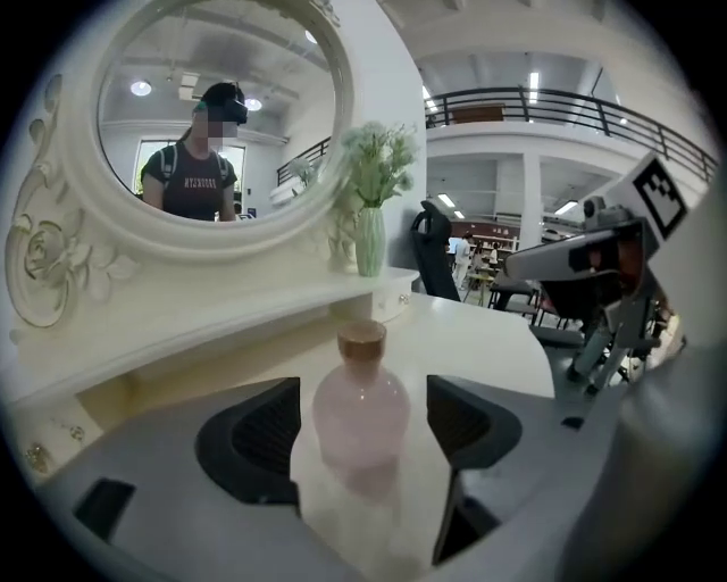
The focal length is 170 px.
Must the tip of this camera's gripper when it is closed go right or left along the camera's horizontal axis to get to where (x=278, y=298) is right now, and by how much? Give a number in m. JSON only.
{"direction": "left", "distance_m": 0.116}

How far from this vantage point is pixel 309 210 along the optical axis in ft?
0.92

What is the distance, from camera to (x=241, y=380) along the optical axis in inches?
6.81

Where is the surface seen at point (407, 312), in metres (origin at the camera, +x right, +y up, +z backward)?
(0.103, -0.053, -0.410)

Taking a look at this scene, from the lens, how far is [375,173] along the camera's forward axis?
0.27 meters

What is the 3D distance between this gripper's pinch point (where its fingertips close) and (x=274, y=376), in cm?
15.6

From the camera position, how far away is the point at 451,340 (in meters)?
0.29

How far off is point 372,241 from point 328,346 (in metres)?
0.20

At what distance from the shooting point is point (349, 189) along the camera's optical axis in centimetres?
30.7

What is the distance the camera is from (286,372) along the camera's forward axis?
0.20 m

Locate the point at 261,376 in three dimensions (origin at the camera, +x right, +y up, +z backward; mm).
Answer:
(-131, -110, -185)

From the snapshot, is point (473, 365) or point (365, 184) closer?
point (473, 365)

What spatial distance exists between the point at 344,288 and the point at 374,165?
0.723 ft

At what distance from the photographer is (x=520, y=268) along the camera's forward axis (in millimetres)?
127

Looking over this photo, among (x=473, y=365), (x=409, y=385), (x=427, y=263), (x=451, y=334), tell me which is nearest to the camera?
(x=409, y=385)

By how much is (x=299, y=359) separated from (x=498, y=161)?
378.0 centimetres

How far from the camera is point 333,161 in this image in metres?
0.29

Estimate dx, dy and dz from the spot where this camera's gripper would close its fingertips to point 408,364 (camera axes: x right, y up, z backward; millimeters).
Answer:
(53, -51, -116)

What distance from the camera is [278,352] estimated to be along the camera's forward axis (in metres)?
0.23

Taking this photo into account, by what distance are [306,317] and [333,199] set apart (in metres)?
0.24

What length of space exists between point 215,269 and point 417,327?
35.7cm

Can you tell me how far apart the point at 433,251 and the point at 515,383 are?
578mm

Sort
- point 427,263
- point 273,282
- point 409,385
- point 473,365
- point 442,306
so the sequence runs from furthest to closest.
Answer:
1. point 427,263
2. point 442,306
3. point 273,282
4. point 473,365
5. point 409,385

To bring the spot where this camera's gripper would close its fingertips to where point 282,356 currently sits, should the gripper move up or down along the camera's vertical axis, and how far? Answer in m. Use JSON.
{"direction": "down", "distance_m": 0.044}

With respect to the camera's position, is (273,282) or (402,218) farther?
(402,218)

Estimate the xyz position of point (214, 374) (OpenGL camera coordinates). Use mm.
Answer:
(-201, -112, -170)

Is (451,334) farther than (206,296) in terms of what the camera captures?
Yes
